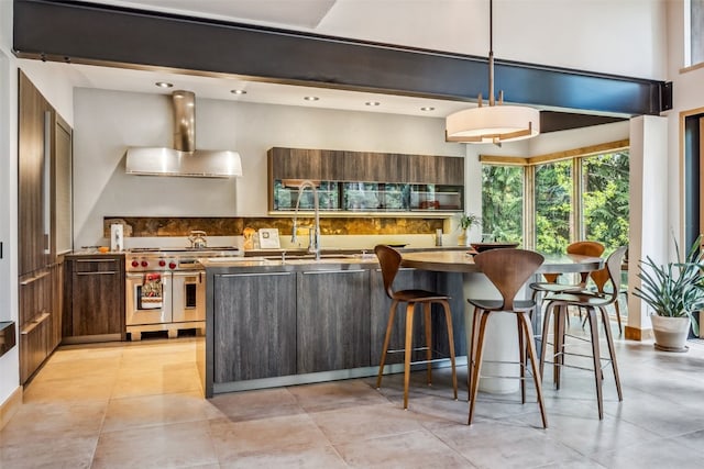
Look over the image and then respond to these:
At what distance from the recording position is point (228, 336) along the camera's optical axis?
357cm

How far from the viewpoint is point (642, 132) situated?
205 inches

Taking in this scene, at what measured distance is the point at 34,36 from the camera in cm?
330

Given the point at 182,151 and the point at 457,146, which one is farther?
the point at 457,146

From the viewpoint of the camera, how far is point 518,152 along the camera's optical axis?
25.2 ft

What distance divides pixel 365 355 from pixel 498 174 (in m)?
4.77

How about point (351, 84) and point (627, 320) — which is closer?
point (351, 84)

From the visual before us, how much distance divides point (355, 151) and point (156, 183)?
8.49 ft

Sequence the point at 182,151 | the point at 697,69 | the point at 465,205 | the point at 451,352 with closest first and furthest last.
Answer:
the point at 451,352
the point at 697,69
the point at 182,151
the point at 465,205

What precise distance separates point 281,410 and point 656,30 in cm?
532

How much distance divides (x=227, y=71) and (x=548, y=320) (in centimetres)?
291

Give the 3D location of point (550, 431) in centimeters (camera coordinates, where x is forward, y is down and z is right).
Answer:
(288, 111, 112)

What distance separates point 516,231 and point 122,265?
5536 mm

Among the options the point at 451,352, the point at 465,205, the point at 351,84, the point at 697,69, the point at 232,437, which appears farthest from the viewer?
the point at 465,205

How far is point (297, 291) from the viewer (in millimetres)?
3729

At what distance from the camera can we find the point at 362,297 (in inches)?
153

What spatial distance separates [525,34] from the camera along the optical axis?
4.67 metres

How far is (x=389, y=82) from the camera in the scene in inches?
166

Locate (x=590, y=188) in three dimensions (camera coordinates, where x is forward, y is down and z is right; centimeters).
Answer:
(676, -61, 316)

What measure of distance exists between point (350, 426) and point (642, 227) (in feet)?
12.7

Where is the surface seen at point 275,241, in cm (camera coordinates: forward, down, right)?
(649, 8, -97)

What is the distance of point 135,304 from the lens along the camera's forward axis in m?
5.40

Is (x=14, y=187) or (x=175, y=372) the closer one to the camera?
(x=14, y=187)
